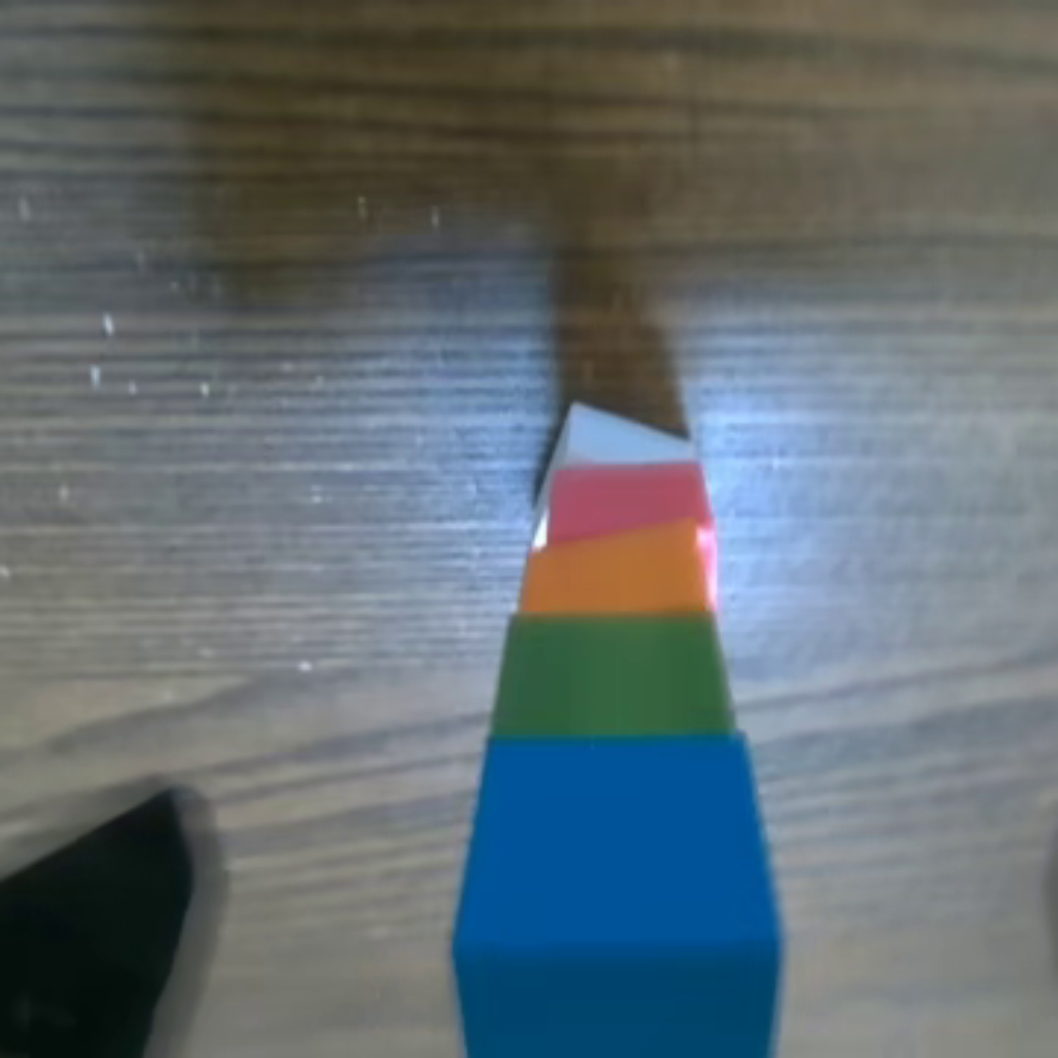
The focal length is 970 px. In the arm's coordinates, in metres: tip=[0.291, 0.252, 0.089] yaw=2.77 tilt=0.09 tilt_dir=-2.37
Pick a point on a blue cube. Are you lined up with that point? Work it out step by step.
Blue cube: pixel (618, 950)
Where the gripper would land: (639, 834)
Error right in the picture ≈ -0.002 m
Error up in the picture ≈ 0.002 m
Picture right, in the arm's axes = (cos(yaw), sin(yaw)) = (cos(2.77), sin(2.77)) = (-0.932, 0.363)
Picture up, in the arm's axes = (-sin(yaw), cos(yaw)) = (-0.363, -0.932)
Move = error right × picture right + error up × picture up = -0.002 × (-0.932, 0.363) + 0.002 × (-0.363, -0.932) = (0.001, -0.003) m
New position = tip + move = (0.291, 0.252) + (0.001, -0.003) = (0.292, 0.249) m
Distance to move = √(0.001² + (-0.003)²) = 0.003 m
Lined up (within 0.02 m)? 0.003 < 0.02, so yes
